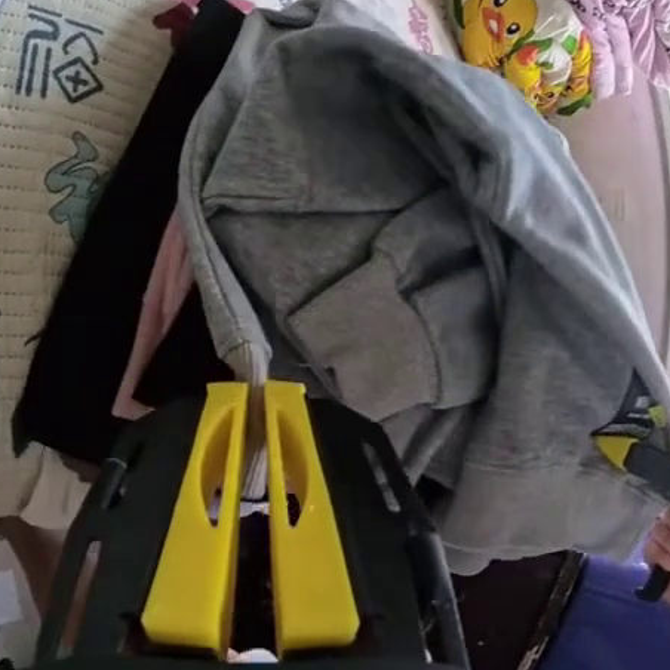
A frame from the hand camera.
Operator: Could you check if the point at (211, 602) is closer to the camera than 3 cm? (yes/no)
Robot: No.
Operator: Find which of the point at (156, 537) and the point at (574, 83) lies farther from the camera. Reply in plain English.
Robot: The point at (574, 83) is more distant.
Operator: Between the point at (337, 648) and the point at (301, 433), how much farther out is the latter, in centimeters? Round it. Reply in plain English.
Robot: It's 4 cm farther away.
Operator: what's the real distance the point at (326, 498) to the point at (211, 602)
Use centimeters. Round it. Reply in plain English.
Robot: Straight line: 3 cm.
Operator: I'd like to know which is nearer the camera: the point at (212, 609) or the point at (326, 498). Reply in plain English.
Robot: The point at (212, 609) is in front.
